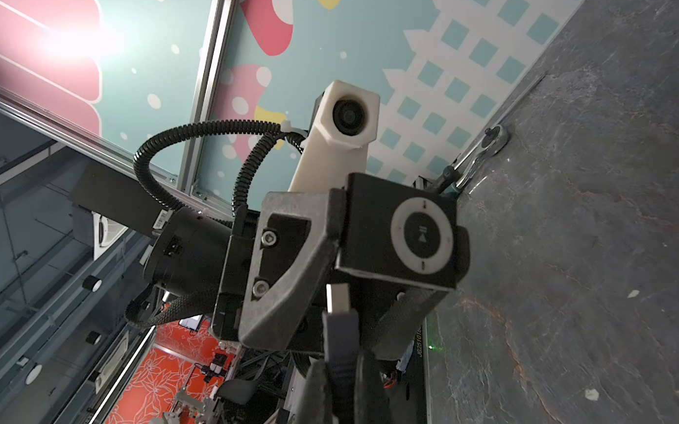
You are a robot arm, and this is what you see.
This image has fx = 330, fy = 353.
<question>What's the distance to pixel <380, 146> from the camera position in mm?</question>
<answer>604</answer>
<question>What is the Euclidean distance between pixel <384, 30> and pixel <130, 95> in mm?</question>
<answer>501</answer>
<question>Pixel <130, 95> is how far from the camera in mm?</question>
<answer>633</answer>
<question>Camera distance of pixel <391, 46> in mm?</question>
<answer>503</answer>
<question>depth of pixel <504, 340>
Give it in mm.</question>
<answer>274</answer>
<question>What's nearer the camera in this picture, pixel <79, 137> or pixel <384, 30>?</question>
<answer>pixel <384, 30></answer>
